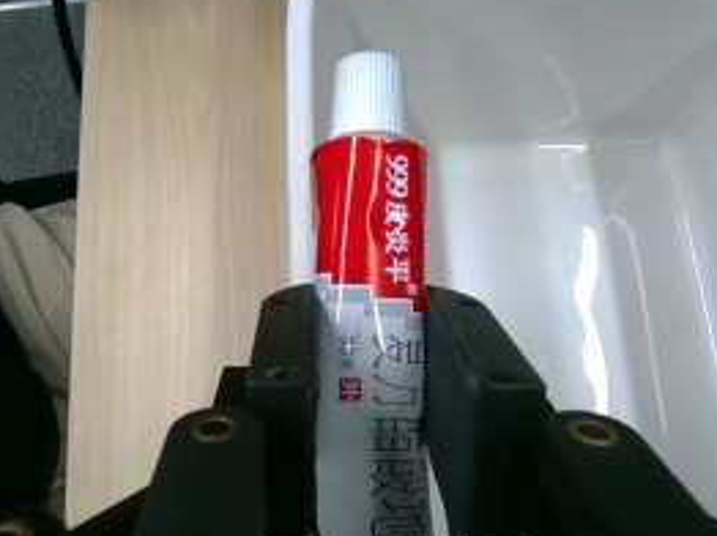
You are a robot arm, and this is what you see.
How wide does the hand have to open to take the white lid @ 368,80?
1.1 cm
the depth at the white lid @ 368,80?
9.2 cm
